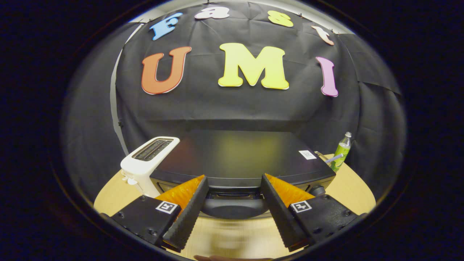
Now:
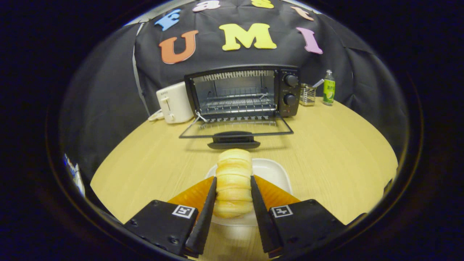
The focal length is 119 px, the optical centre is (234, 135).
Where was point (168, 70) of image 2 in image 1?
[147, 103]
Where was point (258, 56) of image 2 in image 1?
[263, 100]
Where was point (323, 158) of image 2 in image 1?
out of view
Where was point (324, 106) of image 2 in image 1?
hidden
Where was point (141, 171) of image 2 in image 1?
out of view
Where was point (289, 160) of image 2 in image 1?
out of view
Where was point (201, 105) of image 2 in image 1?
hidden
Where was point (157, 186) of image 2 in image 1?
out of view
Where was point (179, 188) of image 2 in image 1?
out of view
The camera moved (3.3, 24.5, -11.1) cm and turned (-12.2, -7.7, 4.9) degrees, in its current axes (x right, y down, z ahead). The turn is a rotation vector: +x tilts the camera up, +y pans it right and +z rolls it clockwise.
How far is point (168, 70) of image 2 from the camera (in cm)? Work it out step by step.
Match in image 1: (147, 103)
Lens distortion: too large to triangulate
Depth ≈ 60.1 cm
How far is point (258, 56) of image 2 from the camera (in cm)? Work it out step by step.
Match in image 1: (263, 100)
Lens distortion: too large to triangulate
Depth ≈ 54.6 cm
